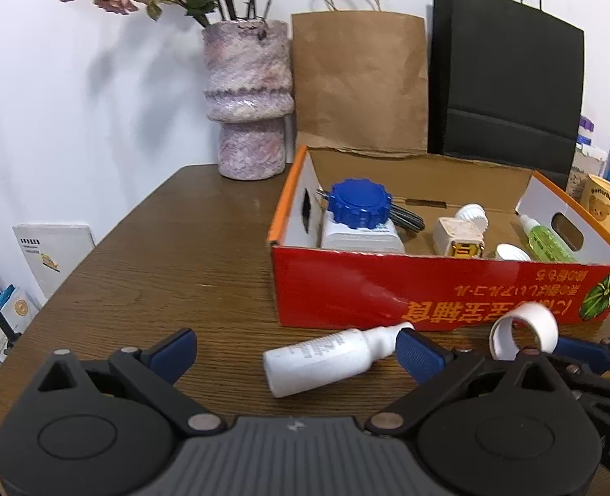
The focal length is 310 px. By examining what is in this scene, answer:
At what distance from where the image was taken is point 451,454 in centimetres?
4.5

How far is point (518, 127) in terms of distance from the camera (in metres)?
0.364

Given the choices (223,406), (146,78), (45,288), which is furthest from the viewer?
(45,288)

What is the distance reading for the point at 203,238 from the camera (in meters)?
0.326

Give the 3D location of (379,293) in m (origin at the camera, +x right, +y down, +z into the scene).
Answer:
(0.047, 0.029, 0.192)

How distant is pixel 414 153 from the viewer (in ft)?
1.183

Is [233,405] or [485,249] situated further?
[485,249]

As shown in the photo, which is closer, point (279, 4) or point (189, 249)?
point (189, 249)

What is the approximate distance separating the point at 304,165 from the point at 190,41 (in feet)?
1.206

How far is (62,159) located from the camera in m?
0.583

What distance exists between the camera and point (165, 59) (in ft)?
1.517

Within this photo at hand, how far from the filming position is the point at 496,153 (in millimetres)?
392

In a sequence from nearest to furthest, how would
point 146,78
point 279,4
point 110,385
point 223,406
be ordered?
point 110,385, point 223,406, point 279,4, point 146,78

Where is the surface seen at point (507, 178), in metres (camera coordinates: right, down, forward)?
(0.280, -0.097, 0.358)

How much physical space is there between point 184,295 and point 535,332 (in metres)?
0.263

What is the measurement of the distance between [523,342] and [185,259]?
0.314 m

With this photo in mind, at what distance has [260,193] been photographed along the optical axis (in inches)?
16.62

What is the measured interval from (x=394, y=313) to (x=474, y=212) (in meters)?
0.173

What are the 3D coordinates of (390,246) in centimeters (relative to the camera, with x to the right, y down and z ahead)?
(6.7, -0.2, 23.6)

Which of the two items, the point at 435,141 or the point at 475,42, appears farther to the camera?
the point at 435,141

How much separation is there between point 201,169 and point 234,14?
275 millimetres

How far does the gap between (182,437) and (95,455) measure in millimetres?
21

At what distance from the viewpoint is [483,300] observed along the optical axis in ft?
0.621
